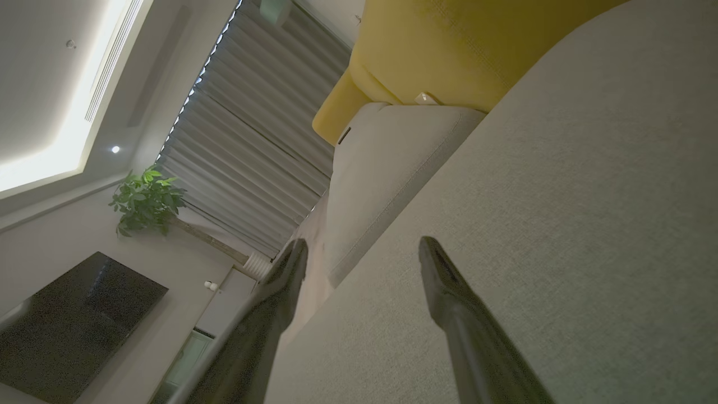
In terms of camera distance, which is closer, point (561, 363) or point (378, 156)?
point (561, 363)

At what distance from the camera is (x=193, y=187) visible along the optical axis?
12.505 ft

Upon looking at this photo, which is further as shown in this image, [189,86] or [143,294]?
[189,86]

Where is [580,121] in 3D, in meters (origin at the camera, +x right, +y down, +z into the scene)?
(0.196, -0.092, 0.240)

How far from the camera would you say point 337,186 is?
3.726ft

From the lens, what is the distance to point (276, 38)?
125.66 inches

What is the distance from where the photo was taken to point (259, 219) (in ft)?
13.271

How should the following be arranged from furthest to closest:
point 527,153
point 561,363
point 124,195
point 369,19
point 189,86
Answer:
1. point 189,86
2. point 124,195
3. point 369,19
4. point 527,153
5. point 561,363

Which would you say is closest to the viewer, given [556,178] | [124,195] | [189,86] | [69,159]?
[556,178]

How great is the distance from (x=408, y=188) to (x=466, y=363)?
0.580m

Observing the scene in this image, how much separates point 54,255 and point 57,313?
2.196ft

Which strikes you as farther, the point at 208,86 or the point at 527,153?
the point at 208,86

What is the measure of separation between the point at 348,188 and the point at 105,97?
300.5 cm

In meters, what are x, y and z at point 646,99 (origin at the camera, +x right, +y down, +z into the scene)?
(0.216, -0.095, 0.197)

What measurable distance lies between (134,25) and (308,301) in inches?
110.47

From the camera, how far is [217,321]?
2.451 metres

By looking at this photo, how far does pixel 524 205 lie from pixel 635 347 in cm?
12.9

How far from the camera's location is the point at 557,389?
146 mm

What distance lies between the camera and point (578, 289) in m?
0.165

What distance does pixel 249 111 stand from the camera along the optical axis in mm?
3477

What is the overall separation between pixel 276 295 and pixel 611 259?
19.1 centimetres

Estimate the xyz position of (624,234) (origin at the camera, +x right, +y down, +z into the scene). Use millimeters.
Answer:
(159, 6, 161)

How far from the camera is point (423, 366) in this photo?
22.3 centimetres
